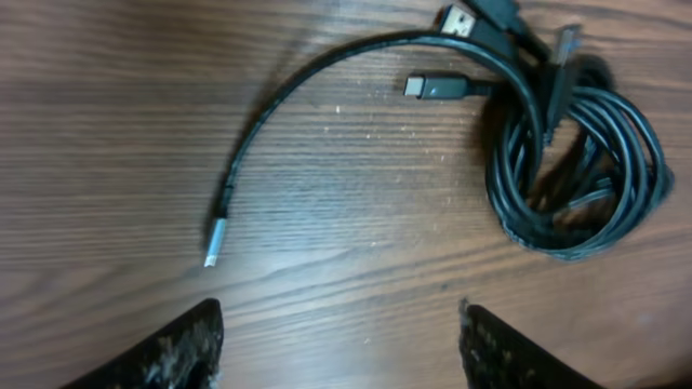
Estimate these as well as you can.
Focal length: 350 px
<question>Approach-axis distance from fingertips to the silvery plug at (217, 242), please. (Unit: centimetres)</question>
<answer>7.5 centimetres</answer>
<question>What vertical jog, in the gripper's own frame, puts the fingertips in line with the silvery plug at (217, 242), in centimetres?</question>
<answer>2.6 centimetres down</answer>
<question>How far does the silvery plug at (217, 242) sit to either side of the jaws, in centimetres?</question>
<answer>6.3 centimetres left</answer>
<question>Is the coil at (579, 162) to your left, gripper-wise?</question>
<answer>no</answer>
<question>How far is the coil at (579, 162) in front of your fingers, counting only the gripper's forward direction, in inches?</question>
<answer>4.2 inches</answer>
